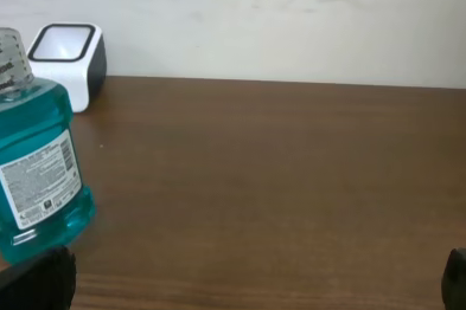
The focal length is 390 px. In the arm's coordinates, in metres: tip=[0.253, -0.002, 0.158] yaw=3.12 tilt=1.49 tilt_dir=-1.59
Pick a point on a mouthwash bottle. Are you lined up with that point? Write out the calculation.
Mouthwash bottle: pixel (8, 127)
Spot straight below the gripper: below the picture
Offset right in the picture ≈ -0.159 m
Offset up in the picture ≈ 0.148 m
Picture right, in the arm's axes = (cos(yaw), sin(yaw)) = (cos(3.12), sin(3.12)) = (-1.000, 0.022)
Picture up, in the arm's axes = (-sin(yaw), cos(yaw)) = (-0.022, -1.000)
Move = offset right * picture right + offset up * picture up = -0.159 * (-1.000, 0.022) + 0.148 * (-0.022, -1.000) = (0.156, -0.151) m
Goal = tip + move = (0.253, -0.002) + (0.156, -0.151) = (0.409, -0.153) m
Length of the move = sqrt(0.156^2 + (-0.151)^2) = 0.217 m
Lined up (within 0.02 m)? 0.217 >= 0.02, so no
